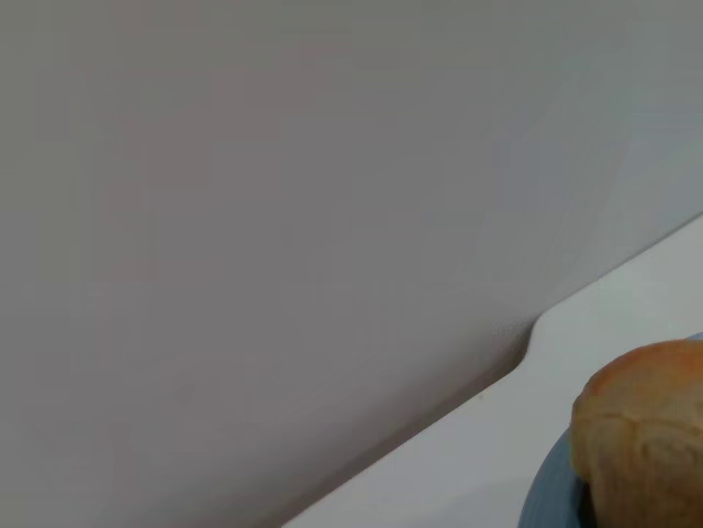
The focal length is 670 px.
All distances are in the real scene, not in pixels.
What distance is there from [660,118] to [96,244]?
0.332 m

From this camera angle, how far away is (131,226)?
22.9 cm

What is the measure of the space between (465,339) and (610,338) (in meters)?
0.101

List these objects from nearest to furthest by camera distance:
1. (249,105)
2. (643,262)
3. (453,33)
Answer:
(249,105)
(453,33)
(643,262)

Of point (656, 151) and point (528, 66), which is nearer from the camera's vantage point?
point (528, 66)

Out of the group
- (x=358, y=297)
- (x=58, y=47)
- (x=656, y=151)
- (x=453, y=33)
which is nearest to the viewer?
(x=58, y=47)

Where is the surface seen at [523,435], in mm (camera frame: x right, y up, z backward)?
(100, -93, -374)

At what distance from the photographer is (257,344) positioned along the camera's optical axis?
0.972ft

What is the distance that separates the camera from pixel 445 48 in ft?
0.886

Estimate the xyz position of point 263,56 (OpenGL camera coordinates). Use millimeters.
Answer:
(-27, 70, -225)

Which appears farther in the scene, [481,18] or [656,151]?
[656,151]

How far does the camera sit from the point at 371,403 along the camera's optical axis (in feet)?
1.227

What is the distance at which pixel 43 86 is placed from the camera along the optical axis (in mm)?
190

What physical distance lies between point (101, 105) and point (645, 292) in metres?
0.385

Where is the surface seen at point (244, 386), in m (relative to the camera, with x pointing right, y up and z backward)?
(-0.046, -0.055, -0.306)

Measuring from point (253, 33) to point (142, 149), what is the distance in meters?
0.052

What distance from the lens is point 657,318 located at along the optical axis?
0.440 m

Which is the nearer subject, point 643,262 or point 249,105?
point 249,105

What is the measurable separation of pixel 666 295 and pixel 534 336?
102mm

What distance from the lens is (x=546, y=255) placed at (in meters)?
0.408

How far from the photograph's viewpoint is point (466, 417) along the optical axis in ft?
1.263

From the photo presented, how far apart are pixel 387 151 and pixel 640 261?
0.936ft

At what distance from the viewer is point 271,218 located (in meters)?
0.263
